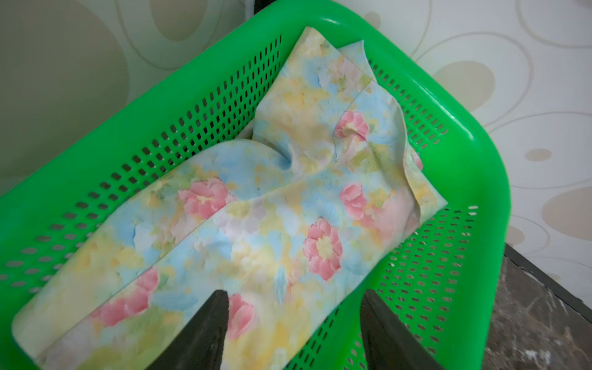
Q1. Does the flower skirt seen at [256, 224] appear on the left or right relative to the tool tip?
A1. Pretty sure it's left.

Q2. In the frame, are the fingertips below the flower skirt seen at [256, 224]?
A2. Yes.

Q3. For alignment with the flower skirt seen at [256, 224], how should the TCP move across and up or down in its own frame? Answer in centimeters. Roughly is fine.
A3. It's 3 centimeters to the left and 3 centimeters down in the gripper's frame.

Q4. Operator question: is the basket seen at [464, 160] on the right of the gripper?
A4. yes

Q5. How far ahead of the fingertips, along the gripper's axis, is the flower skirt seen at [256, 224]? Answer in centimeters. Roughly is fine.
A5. Still 10 centimeters.

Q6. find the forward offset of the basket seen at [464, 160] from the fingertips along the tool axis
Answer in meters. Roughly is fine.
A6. It's 0.14 meters.

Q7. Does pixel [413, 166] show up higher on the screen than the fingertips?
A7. Yes.

